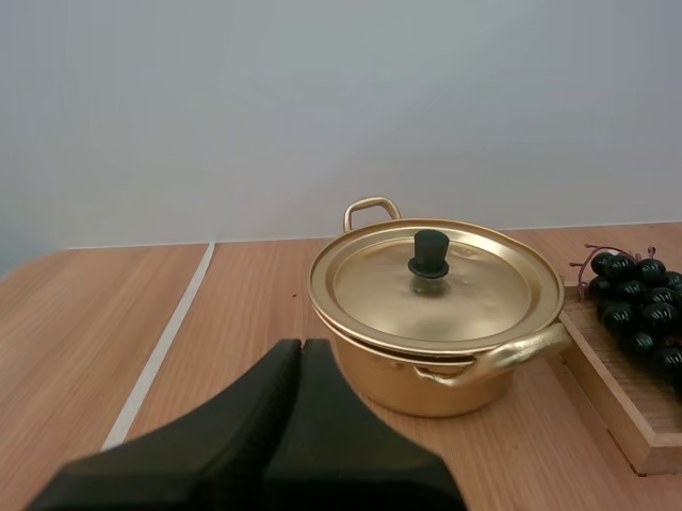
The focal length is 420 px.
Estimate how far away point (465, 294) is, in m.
0.266
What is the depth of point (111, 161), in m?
0.448
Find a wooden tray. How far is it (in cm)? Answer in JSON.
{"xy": [640, 409], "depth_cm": 26.1}
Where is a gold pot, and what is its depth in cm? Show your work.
Position in the image: (434, 306)
Edges: (309, 280), (553, 352)
Span in the image = sqrt((553 - 309)^2 + (352 - 280)^2) = 254 px
Real span ≈ 15.8 cm
Distance = focal length * real span / span in the image = 420 * 15.8 / 254 = 26.1 cm
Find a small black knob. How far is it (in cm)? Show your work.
Position in the image: (429, 265)
Edges: (428, 278), (429, 230)
Span in the image = sqrt((429 - 428)^2 + (278 - 230)^2) = 48 px
Real span ≈ 3.2 cm
Distance = focal length * real span / span in the image = 420 * 3.2 / 48 = 28.0 cm
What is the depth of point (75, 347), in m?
0.347
